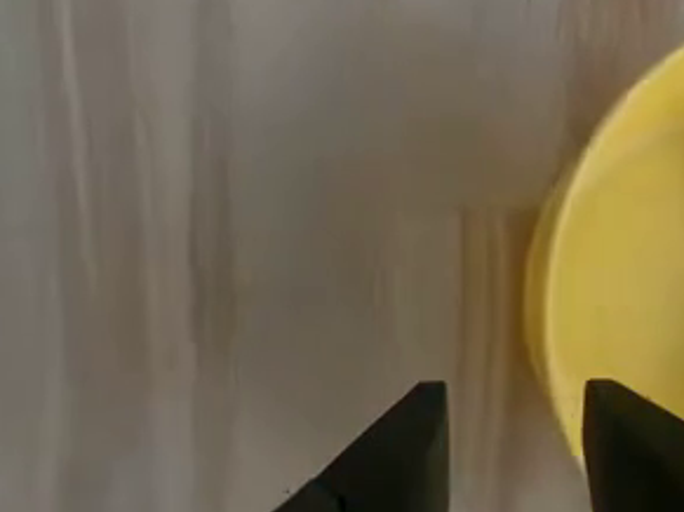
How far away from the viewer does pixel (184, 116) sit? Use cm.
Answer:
17.5 cm
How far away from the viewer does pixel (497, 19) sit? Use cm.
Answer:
18.3 cm
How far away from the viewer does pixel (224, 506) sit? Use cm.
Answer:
17.6 cm
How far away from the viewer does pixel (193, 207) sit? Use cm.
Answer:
17.5 cm
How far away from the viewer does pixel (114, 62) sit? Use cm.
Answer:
17.3 cm
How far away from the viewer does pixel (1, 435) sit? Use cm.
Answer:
17.1 cm
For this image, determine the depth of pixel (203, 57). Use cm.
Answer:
17.5 cm
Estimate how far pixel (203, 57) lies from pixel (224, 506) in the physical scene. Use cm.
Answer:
10.0 cm
